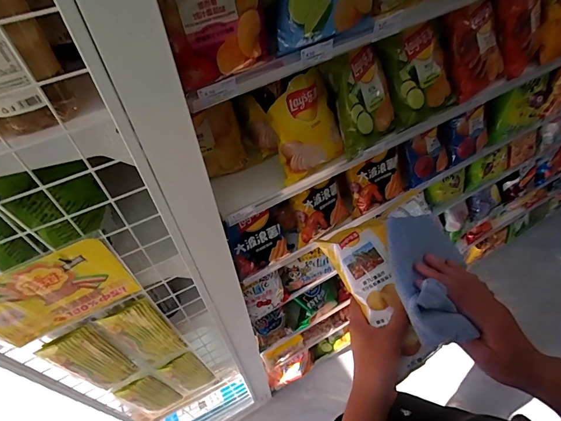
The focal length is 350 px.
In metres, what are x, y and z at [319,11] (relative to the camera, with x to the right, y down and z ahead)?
(0.048, -0.246, 0.437)

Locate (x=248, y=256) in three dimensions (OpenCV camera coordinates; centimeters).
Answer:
(-6.5, 9.3, 70.6)

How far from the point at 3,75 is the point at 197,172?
205 millimetres

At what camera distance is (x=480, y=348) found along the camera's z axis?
39.6 centimetres

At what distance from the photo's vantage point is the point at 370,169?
0.799 meters

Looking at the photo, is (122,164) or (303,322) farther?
(303,322)

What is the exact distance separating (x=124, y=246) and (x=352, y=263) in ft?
1.005

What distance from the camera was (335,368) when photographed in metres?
1.480

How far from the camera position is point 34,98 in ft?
0.993

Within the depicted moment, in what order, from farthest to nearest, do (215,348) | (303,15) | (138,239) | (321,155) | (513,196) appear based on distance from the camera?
(513,196)
(215,348)
(321,155)
(138,239)
(303,15)

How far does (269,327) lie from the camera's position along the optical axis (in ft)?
3.290

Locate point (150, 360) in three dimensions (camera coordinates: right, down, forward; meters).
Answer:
(-0.259, 0.300, 0.700)

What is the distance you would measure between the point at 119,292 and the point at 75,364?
0.533ft

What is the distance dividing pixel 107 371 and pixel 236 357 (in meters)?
0.367

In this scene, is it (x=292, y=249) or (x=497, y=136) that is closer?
(x=292, y=249)

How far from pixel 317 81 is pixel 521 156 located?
0.888 m

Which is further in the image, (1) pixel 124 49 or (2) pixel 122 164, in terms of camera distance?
(2) pixel 122 164

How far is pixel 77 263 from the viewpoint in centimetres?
44.0

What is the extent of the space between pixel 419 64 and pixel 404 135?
0.129 meters

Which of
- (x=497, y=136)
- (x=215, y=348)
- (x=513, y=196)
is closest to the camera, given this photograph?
(x=215, y=348)

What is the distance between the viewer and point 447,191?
1.051 metres

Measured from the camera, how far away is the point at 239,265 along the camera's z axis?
708mm

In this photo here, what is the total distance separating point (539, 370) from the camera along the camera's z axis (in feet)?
1.315
